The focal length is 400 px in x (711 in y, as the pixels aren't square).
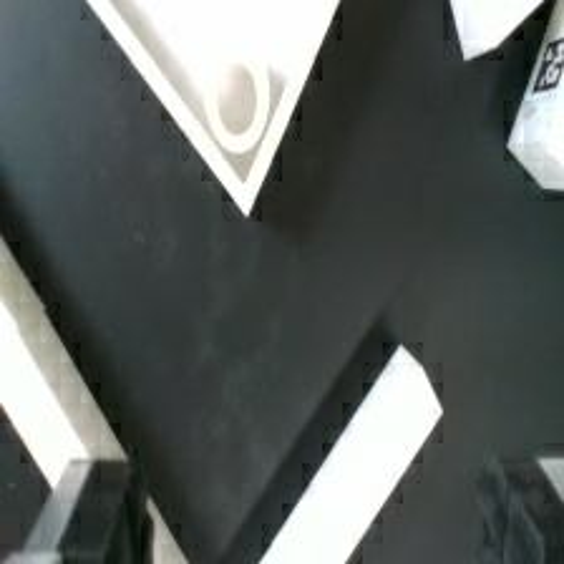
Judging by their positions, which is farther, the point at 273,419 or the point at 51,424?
the point at 273,419

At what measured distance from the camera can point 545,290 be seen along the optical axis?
0.26 metres

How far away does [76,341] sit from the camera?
0.23 metres

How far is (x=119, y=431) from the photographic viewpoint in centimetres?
23.5

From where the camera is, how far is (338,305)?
0.24 meters

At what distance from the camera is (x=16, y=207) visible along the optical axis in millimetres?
218

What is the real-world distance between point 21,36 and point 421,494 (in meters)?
0.28

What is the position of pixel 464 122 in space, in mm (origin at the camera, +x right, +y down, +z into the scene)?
(110, -54, 247)

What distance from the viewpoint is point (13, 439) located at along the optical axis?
225 millimetres

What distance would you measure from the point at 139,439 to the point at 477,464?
0.22 m

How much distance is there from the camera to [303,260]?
240 millimetres

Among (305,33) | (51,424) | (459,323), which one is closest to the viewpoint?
(51,424)

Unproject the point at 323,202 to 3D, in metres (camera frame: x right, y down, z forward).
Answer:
(0.023, -0.025, 0.239)

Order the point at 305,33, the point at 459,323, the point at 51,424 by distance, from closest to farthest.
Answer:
the point at 51,424 < the point at 305,33 < the point at 459,323

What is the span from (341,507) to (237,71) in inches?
5.96

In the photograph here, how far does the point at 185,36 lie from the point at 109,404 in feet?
0.41

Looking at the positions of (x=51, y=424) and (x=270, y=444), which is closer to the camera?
(x=51, y=424)

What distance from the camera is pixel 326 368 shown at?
9.74 inches

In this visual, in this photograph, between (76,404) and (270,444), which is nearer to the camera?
(76,404)

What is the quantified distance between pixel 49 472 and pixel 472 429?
0.25 metres

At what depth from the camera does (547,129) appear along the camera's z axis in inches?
8.72

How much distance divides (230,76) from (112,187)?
0.07 meters

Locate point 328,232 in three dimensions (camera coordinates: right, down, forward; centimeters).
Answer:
(2.6, -1.5, 24.1)
